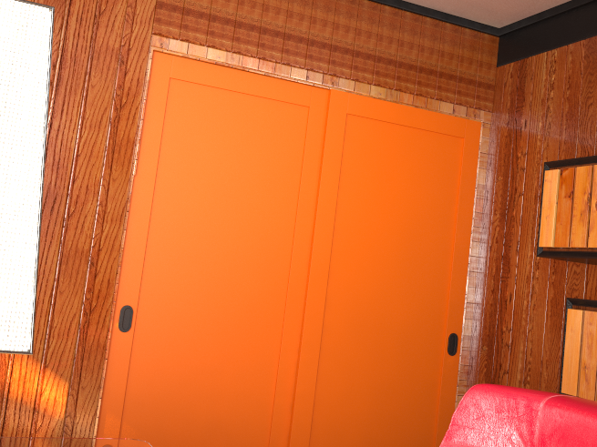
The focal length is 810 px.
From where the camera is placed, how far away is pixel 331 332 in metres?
3.80

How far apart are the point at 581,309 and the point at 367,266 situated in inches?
46.3

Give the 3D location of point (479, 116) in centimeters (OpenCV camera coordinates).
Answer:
(94, -55, 412)

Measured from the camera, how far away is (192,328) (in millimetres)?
3584

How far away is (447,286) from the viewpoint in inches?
159

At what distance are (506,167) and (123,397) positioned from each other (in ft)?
6.84

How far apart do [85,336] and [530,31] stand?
2.52m

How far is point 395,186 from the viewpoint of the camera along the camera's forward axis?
3.94 m

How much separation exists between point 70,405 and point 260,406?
82 cm

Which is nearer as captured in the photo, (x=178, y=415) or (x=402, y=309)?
(x=178, y=415)

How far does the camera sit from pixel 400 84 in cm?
393

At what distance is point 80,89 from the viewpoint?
3367mm

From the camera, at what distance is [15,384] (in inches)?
129

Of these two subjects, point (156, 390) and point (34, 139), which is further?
point (156, 390)

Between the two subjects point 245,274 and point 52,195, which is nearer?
point 52,195

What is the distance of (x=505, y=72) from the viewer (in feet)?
13.4

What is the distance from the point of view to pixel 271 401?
371 centimetres

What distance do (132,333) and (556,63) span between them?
7.45 feet

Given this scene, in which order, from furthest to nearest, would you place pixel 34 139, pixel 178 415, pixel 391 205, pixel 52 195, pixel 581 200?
1. pixel 391 205
2. pixel 178 415
3. pixel 52 195
4. pixel 581 200
5. pixel 34 139

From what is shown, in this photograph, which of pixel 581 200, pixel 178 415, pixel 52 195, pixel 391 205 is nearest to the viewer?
pixel 581 200

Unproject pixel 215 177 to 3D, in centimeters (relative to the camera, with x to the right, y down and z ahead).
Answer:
(-37, -20, 363)

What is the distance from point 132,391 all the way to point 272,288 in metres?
0.74

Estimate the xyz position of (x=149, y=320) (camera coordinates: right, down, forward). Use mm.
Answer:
(-626, 408, 3515)
